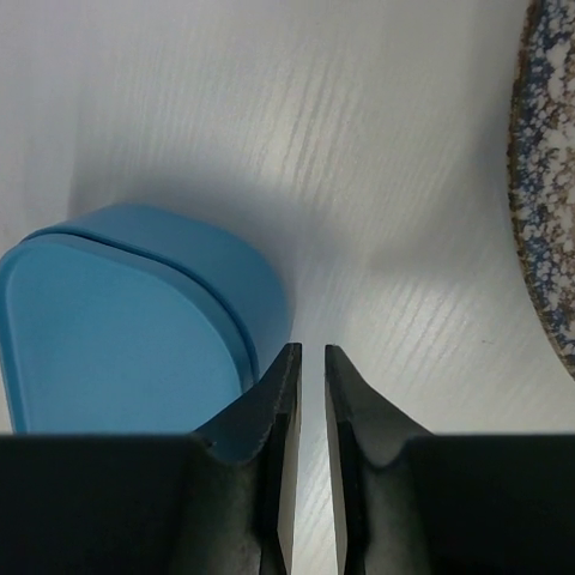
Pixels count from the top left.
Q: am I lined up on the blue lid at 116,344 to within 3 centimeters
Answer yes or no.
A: no
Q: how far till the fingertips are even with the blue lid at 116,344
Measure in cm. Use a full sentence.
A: The axial distance from the jaws to the blue lid at 116,344 is 0.7 centimeters.
